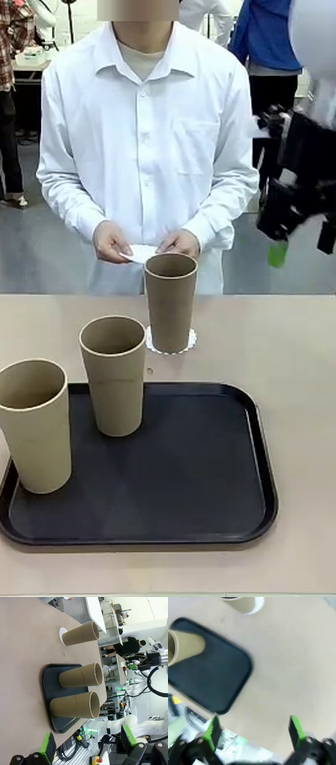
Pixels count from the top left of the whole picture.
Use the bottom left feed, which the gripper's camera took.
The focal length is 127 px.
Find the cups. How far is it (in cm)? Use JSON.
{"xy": [81, 674], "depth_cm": 44.5}
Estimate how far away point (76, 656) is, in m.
0.678
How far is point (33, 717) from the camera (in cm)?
35.5
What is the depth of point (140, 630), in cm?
312.9
